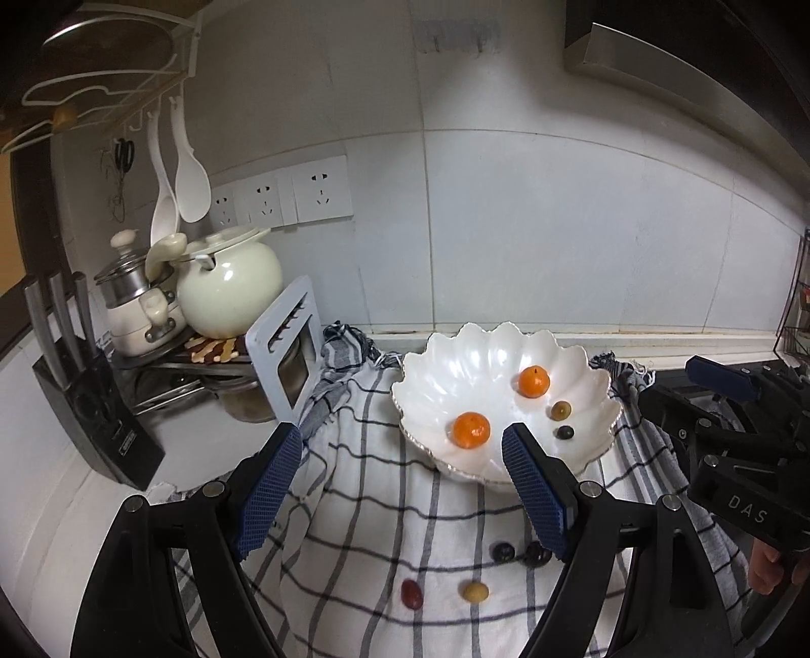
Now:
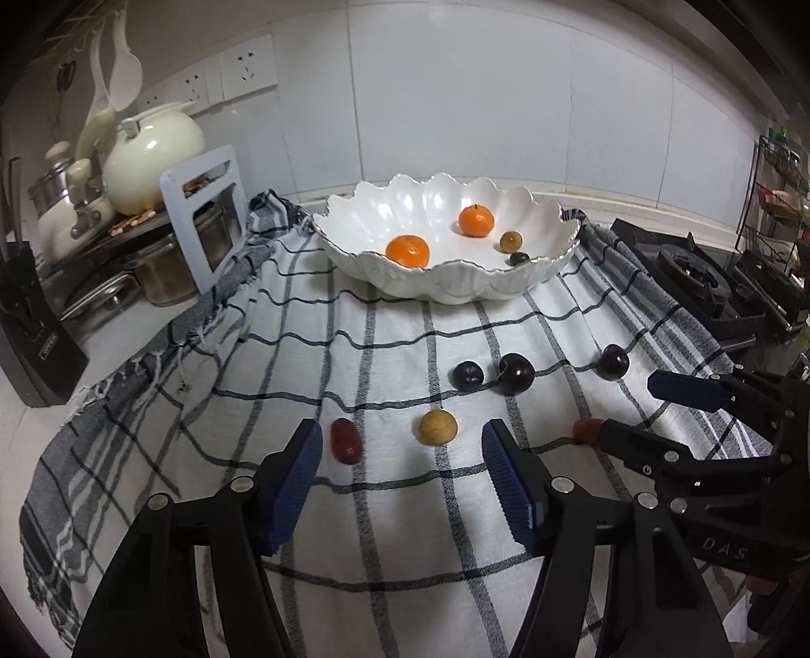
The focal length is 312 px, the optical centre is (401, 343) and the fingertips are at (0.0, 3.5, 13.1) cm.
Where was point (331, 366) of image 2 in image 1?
[403, 536]
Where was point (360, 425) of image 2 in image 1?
[422, 584]
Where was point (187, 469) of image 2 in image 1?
[290, 599]
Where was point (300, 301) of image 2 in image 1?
[376, 459]
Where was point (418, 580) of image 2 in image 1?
out of view
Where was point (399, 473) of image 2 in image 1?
[445, 617]
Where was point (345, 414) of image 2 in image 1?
[411, 574]
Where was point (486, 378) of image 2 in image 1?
[517, 553]
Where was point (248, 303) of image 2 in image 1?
[328, 449]
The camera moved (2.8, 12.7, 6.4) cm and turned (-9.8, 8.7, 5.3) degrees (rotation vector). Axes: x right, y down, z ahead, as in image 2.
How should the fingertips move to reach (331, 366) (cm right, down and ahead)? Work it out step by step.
Same point in image 1: (403, 536)
Lens distortion: too large to triangulate
Depth by eye ≈ 23.7 cm
Right of the camera = (x - centre x) * depth / focal length = (331 - 401) * 23.7 / 312 = -5.3 cm
Down from the camera = (y - centre y) * depth / focal length = (366 - 343) * 23.7 / 312 = 1.7 cm
Offset = (right, down, depth) - fingertips = (-5.3, 1.7, 23.7) - (0.0, 3.5, 13.1) = (-5.3, -1.8, 10.6) cm
If I closed now, would that point be between the fingertips? no
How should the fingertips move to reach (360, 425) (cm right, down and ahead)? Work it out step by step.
Same point in image 1: (422, 584)
Lens distortion: too large to triangulate
Depth by eye ≈ 19.9 cm
Right of the camera ≈ -2.7 cm
Down from the camera ≈ 5.4 cm
Offset = (right, down, depth) - fingertips = (-2.7, 5.4, 19.9) - (0.0, 3.5, 13.1) = (-2.7, 1.9, 6.8) cm
If I closed now, would that point be between the fingertips? no
